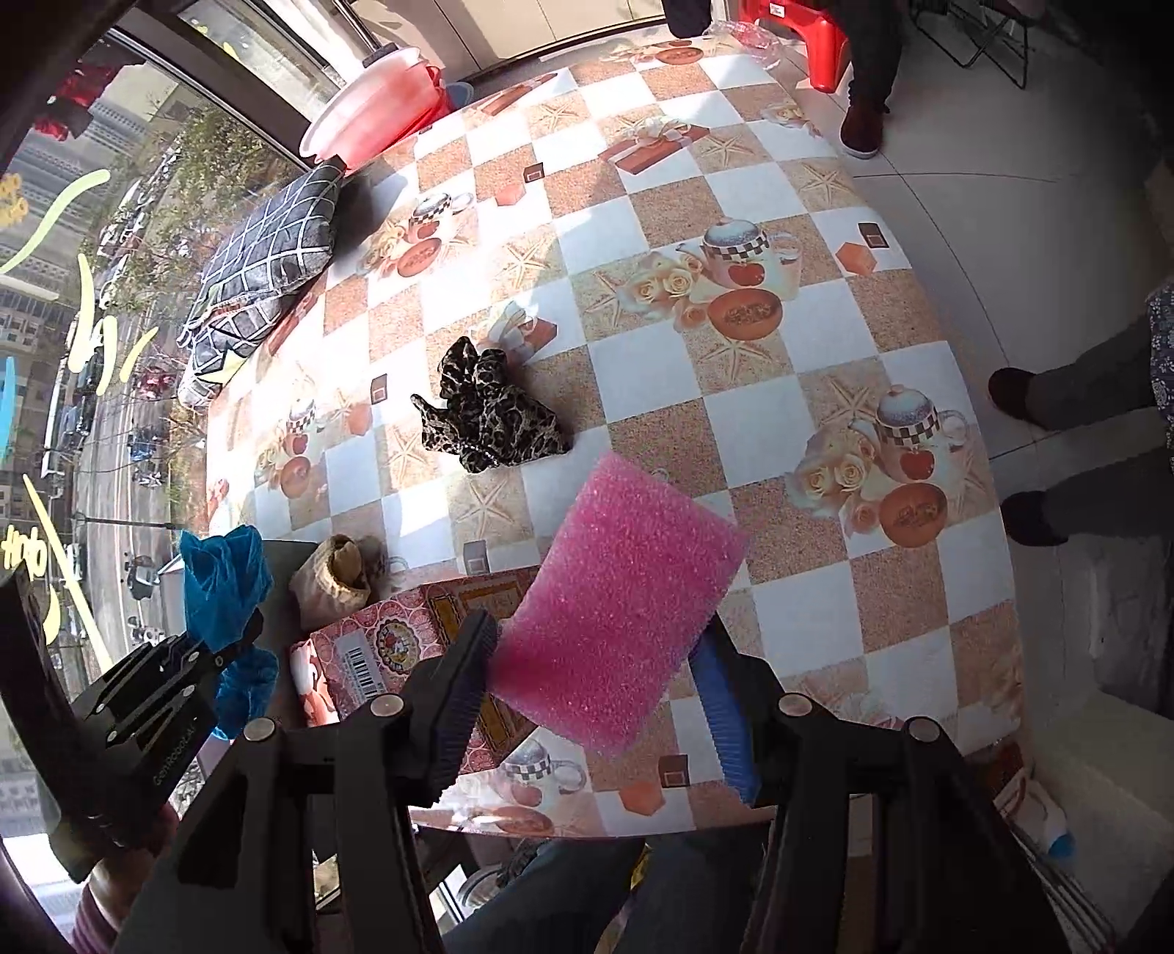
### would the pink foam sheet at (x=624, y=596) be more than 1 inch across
yes

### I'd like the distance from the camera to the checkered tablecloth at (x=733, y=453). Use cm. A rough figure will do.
27 centimetres

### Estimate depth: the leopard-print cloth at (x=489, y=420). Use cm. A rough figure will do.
28 centimetres

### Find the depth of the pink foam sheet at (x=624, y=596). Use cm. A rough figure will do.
11 centimetres

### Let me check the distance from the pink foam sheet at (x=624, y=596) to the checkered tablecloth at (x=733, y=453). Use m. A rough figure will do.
0.19 metres

